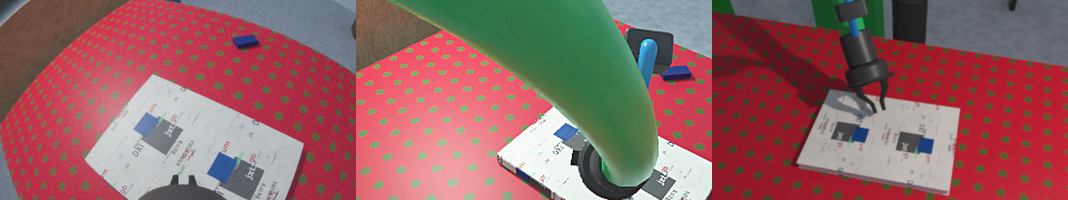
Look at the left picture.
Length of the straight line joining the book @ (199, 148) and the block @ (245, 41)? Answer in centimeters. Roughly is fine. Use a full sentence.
The real-world distance between the book @ (199, 148) and the block @ (245, 41) is approximately 22 cm.
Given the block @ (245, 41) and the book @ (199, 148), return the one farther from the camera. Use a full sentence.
Between the block @ (245, 41) and the book @ (199, 148), the object deeper in the scene is the block.
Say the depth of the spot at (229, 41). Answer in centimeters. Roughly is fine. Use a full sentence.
From the lens, the spot at (229, 41) is about 32 cm away.
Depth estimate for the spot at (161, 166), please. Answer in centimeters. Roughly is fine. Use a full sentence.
The camera sees the spot at (161, 166) at a depth of 19 cm.
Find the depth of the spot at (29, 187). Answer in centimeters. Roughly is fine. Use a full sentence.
The spot at (29, 187) lies at roughly 20 cm from the camera.
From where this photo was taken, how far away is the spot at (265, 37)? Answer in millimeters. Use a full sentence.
From the viewpoint of this photo, the spot at (265, 37) is 317 mm away.
